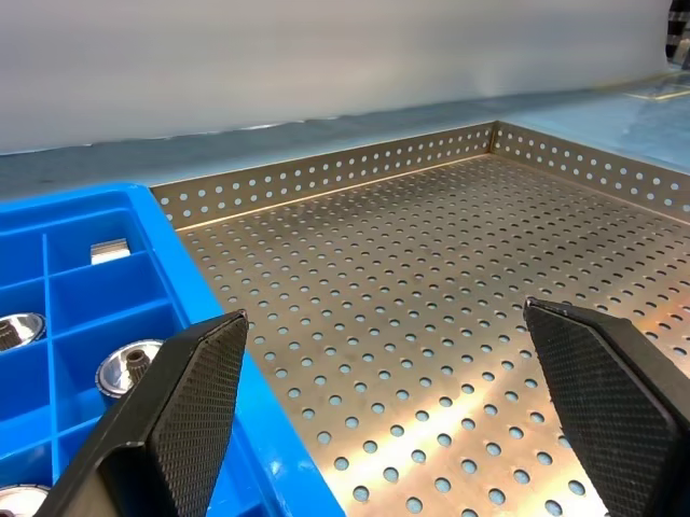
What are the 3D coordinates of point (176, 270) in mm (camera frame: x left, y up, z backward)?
(78, -4, -195)

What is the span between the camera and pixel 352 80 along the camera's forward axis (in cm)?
62.0

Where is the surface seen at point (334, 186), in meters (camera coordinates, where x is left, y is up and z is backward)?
(0.011, 0.080, -0.455)

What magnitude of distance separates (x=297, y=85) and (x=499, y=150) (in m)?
0.29

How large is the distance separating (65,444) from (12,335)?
0.267ft

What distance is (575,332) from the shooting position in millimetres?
83

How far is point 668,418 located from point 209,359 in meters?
0.08

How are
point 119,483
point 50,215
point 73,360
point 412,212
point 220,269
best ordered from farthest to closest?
point 412,212, point 220,269, point 50,215, point 73,360, point 119,483

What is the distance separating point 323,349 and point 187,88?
416mm

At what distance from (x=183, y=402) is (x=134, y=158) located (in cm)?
47.0

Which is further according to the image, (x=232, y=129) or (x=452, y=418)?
(x=232, y=129)

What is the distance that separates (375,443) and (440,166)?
39.7cm

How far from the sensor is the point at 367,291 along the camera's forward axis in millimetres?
313

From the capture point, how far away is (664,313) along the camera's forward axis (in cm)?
29.4

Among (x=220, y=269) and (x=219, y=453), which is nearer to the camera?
(x=219, y=453)

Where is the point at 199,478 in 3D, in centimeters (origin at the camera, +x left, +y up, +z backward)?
(2.6, -3.8, -7.4)

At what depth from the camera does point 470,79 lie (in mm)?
734

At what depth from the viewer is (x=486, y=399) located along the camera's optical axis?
0.761 feet

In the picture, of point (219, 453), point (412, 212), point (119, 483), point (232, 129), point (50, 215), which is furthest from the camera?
point (232, 129)

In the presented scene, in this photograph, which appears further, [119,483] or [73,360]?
[73,360]

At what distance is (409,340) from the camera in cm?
27.1

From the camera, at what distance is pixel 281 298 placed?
0.30 meters

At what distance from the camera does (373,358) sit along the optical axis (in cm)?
25.9
